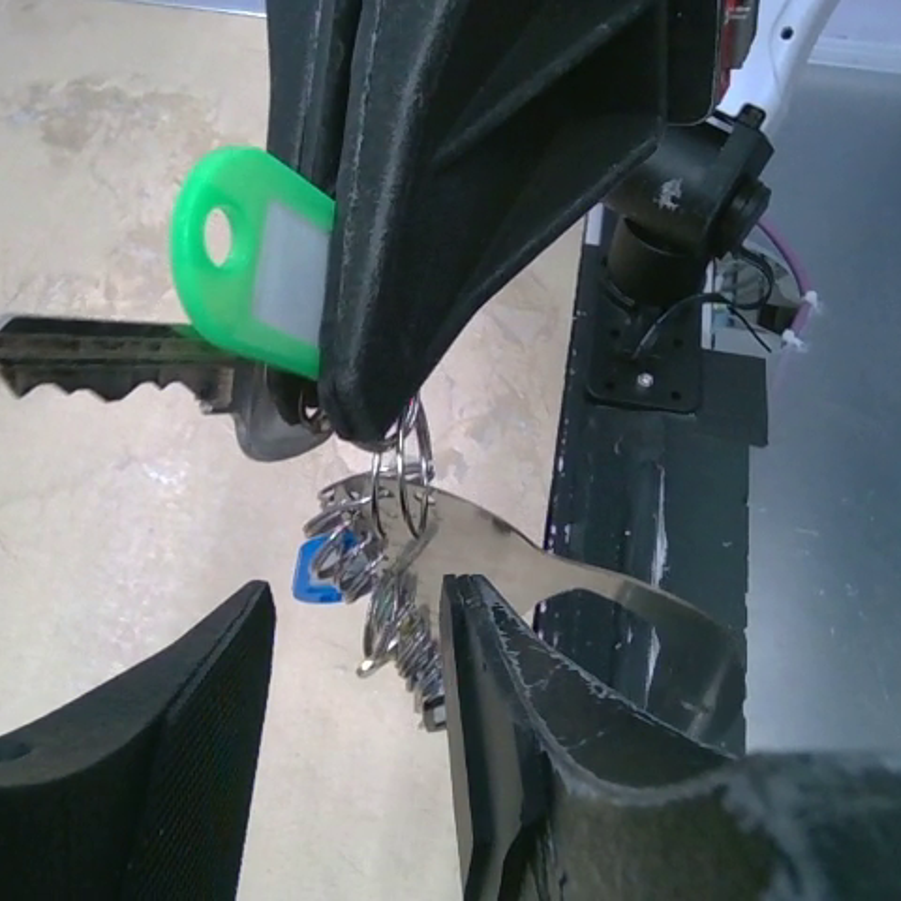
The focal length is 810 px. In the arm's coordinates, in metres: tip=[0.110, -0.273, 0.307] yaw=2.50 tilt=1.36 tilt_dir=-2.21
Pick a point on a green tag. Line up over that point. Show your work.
Green tag: pixel (250, 295)
Going straight down, the gripper lands at: (368, 587)
Gap right in the image ≈ -0.008 m
Gap up in the image ≈ 0.007 m
Image right, in the arm's axes = (cos(yaw), sin(yaw)) = (cos(2.50), sin(2.50)) = (-0.801, 0.598)
Image up, in the arm's axes = (-sin(yaw), cos(yaw)) = (-0.598, -0.801)
Move = gap right × image right + gap up × image up = -0.008 × (-0.801, 0.598) + 0.007 × (-0.598, -0.801) = (0.002, -0.010) m
New position = tip + move = (0.110, -0.273) + (0.002, -0.010) = (0.112, -0.283) m
Length of the move = √(0.002² + (-0.010)²) = 0.010 m
Lined up already (within 0.02 m)? 0.010 < 0.02, so yes
